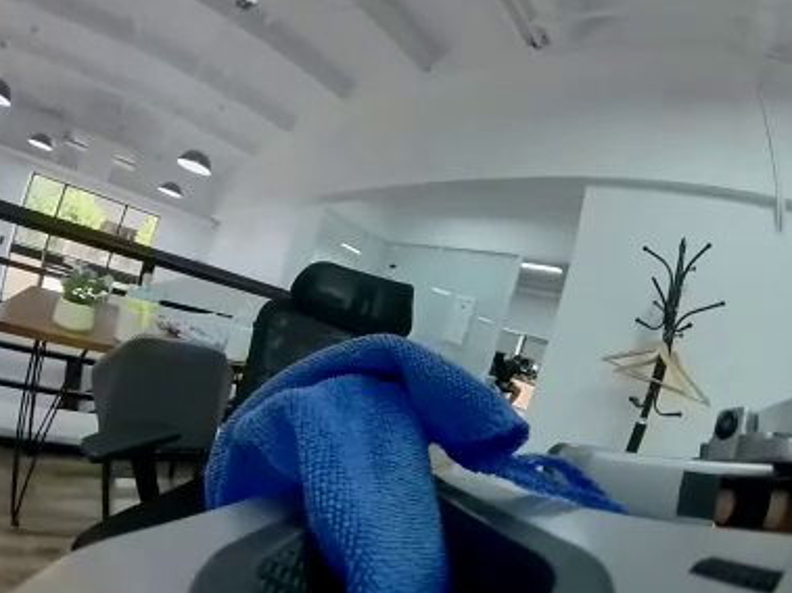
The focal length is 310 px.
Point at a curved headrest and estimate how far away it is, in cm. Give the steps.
Location: (364, 303)
Opposite edges: (345, 328), (361, 272)
Size in the image = sqrt((361 - 345)**2 + (328 - 272)**2) = 58 px
True size ~ 17.2 cm
Depth = focal length * true size / size in the image = 310 * 17.2 / 58 = 91.9 cm
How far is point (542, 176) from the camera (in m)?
1.707
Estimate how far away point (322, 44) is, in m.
2.729
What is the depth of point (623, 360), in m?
1.190
